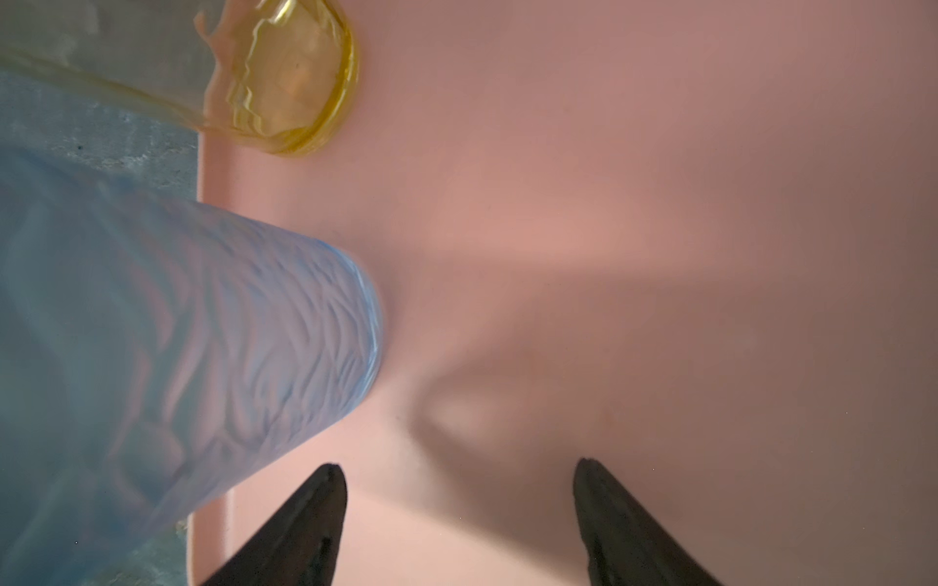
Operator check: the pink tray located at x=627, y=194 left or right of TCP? Right.
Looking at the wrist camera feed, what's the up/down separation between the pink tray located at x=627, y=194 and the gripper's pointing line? Up 6.8 cm.
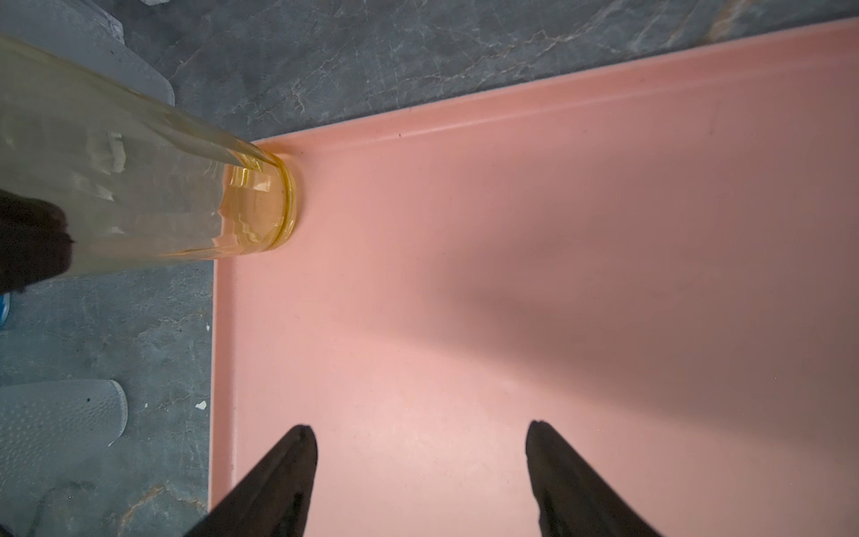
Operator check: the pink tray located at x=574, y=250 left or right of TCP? Right.
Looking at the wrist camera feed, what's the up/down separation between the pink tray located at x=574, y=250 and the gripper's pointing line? Up 3.0 cm.
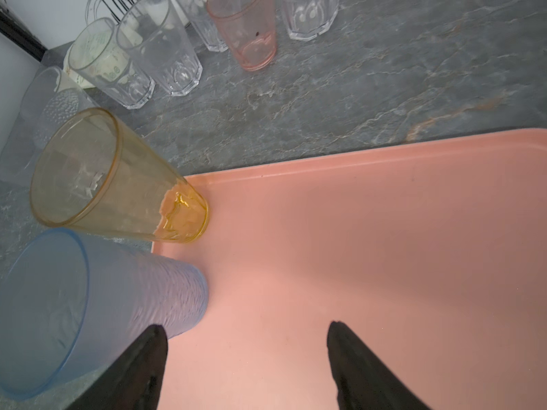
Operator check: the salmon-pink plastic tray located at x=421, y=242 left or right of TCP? Right.
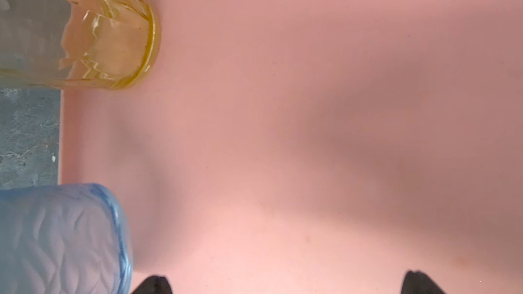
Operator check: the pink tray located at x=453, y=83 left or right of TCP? Right.
